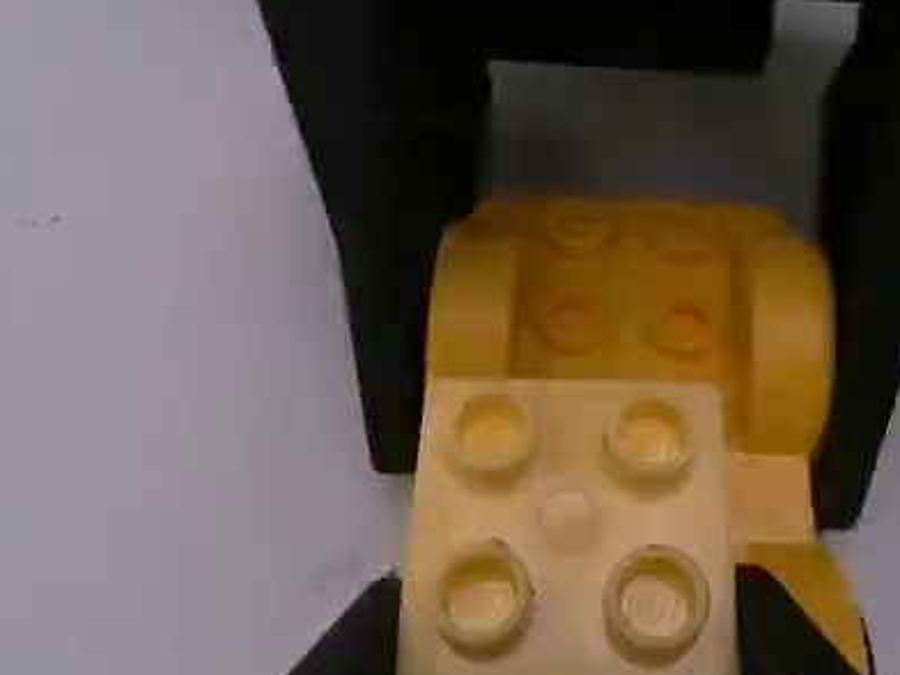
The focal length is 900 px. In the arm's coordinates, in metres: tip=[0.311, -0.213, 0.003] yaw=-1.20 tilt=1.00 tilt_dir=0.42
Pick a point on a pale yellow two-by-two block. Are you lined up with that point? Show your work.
Pale yellow two-by-two block: pixel (570, 506)
Where the gripper would land if it went straight down: (570, 621)
Gap right in the image: about 0.000 m
Gap up in the image: about 0.009 m
Image right, in the arm's axes = (cos(yaw), sin(yaw)) = (cos(-1.20), sin(-1.20)) = (0.362, -0.932)
Image up, in the arm's axes = (-sin(yaw), cos(yaw)) = (0.932, 0.362)
Move = gap right * image right + gap up * image up = 0.000 * (0.362, -0.932) + 0.009 * (0.932, 0.362) = (0.008, 0.003) m
New position = tip + move = (0.311, -0.213) + (0.008, 0.003) = (0.319, -0.210) m
Distance to move = sqrt(0.008^2 + 0.003^2) = 0.009 m
Lined up (within 0.02 m)? 0.009 < 0.02, so yes
